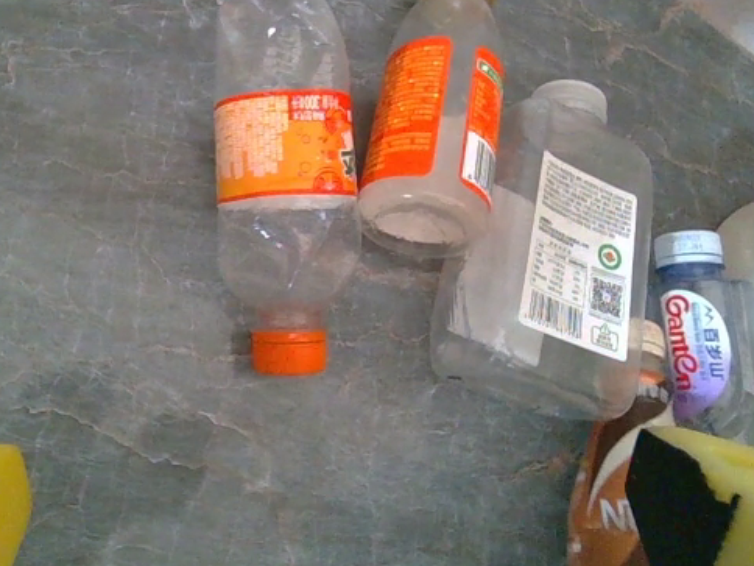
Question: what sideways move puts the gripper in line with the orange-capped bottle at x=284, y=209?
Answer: left by 16 millimeters

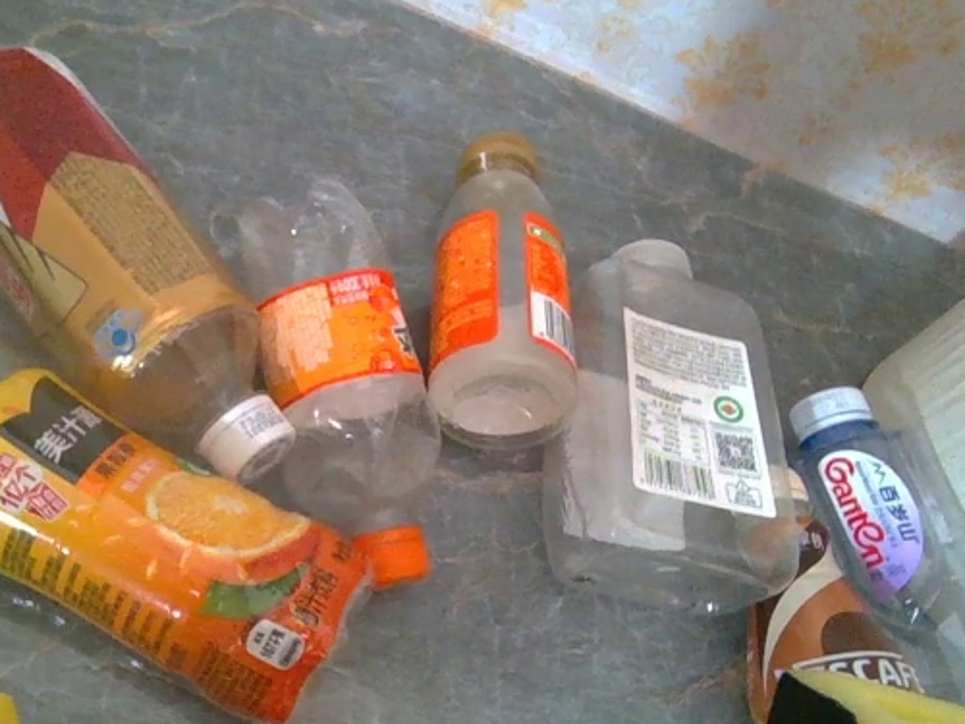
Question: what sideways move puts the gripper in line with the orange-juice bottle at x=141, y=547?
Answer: left by 70 millimeters

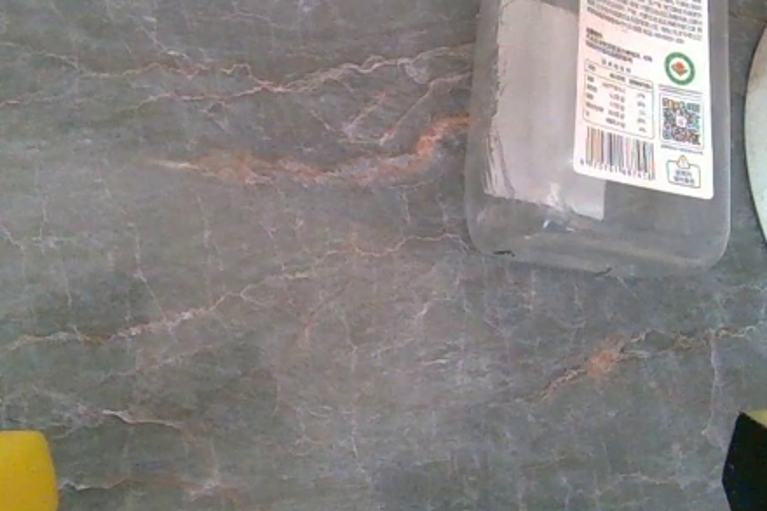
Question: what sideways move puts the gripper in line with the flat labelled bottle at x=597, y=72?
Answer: right by 70 millimeters

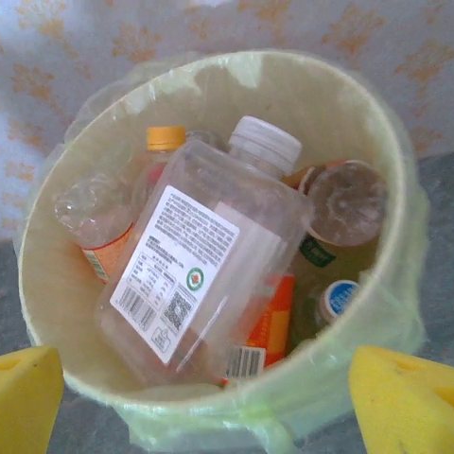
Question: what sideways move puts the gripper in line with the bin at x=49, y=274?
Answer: left by 117 millimeters

